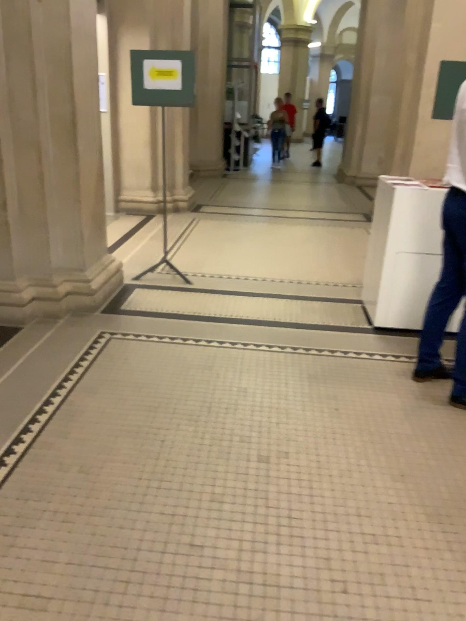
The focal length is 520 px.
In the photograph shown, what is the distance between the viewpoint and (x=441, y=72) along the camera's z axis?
4023mm

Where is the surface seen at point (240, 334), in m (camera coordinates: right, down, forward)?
(0.06, 0.21, 3.49)

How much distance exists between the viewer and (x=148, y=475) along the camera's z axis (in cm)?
214

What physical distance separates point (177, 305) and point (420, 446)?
6.88 ft

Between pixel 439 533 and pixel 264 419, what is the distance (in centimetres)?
93

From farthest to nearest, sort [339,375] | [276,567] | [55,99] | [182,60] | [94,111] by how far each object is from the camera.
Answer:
[182,60]
[94,111]
[55,99]
[339,375]
[276,567]

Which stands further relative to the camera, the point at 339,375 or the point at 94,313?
the point at 94,313

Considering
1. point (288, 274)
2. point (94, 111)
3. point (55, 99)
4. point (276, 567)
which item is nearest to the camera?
point (276, 567)

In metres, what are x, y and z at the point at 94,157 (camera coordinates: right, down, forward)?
(-0.97, -1.03, 3.70)

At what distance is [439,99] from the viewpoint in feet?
13.1

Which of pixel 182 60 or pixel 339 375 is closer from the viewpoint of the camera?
pixel 339 375

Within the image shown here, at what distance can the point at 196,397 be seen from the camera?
2.73 m

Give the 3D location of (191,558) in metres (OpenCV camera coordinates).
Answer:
(-0.14, 0.85, 1.75)

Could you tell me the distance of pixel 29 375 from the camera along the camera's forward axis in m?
2.86

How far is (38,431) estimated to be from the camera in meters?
2.38

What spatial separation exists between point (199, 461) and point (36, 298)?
1.89m

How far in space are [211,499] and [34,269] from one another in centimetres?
226

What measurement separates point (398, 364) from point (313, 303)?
1046mm

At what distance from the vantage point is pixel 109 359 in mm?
3096

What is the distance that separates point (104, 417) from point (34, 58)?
2.25m

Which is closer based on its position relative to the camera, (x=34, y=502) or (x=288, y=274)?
(x=34, y=502)

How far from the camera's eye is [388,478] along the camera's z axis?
7.15 ft

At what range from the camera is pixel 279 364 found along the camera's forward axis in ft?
10.3
